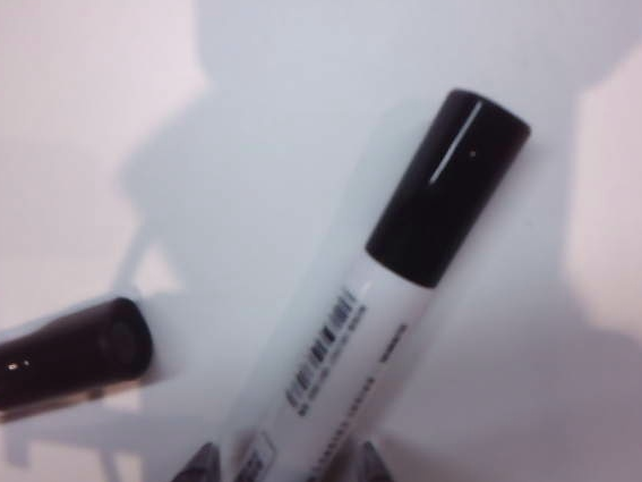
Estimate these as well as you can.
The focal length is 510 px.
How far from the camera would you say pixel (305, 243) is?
The range from the camera to pixel (305, 243) is 0.105 m.
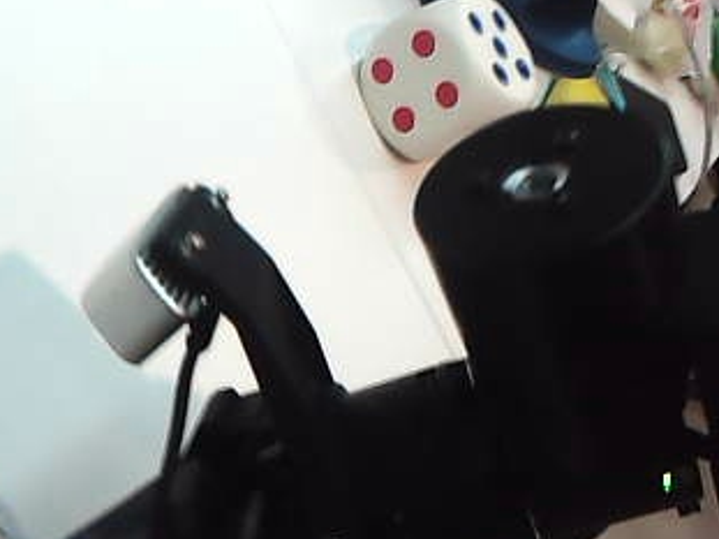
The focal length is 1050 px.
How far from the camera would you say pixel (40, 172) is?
The range from the camera to pixel (40, 172) is 0.443 m.
